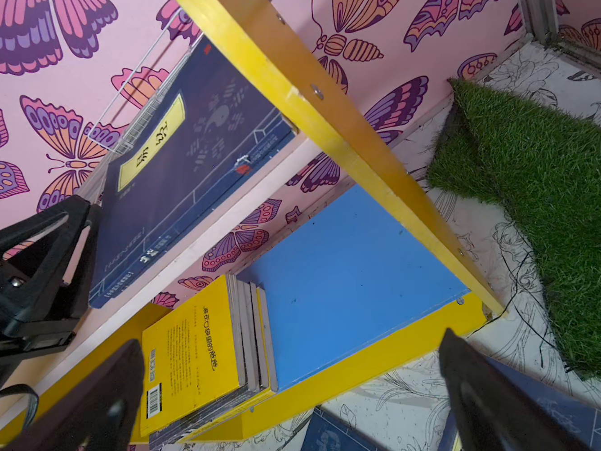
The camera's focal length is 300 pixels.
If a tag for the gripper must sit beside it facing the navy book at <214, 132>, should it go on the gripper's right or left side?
Left
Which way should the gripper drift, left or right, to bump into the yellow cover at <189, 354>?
Left
